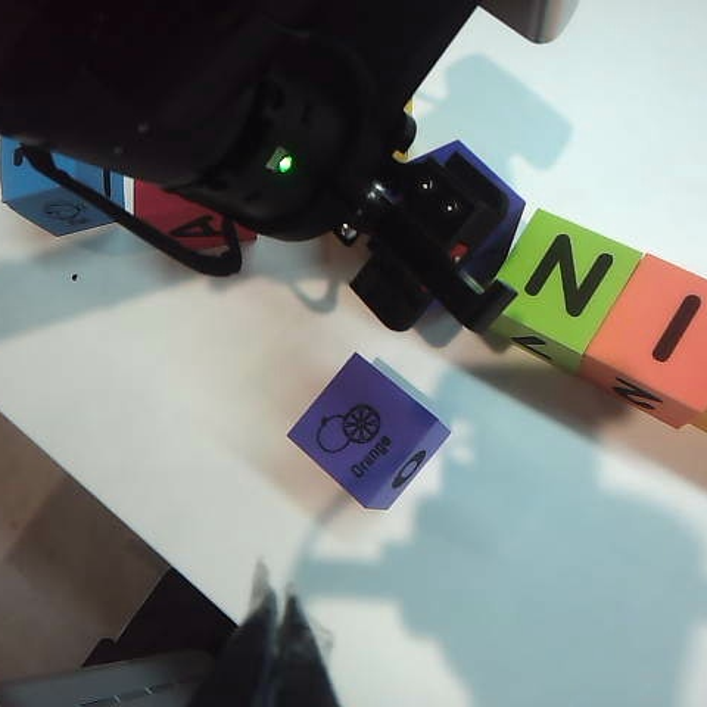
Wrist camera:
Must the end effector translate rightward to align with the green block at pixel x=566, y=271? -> yes
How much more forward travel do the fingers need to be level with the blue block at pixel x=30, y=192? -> About 32.2 cm.
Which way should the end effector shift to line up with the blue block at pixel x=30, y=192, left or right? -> Left, as far as I can tell.
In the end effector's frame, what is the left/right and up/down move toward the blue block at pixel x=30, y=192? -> Aligning the claw with the blue block at pixel x=30, y=192 in the gripper's own frame takes 18.1 cm left and 4.6 cm down.
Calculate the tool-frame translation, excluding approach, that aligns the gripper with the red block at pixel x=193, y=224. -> The alignment correction needed for the red block at pixel x=193, y=224 in the gripper's frame is 8.1 cm left and 5.6 cm down.
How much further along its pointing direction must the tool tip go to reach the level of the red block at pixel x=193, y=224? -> Looks like 29.9 cm.
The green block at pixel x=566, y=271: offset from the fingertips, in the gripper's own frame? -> Move 10.5 cm right, 4.5 cm down and 21.6 cm forward.
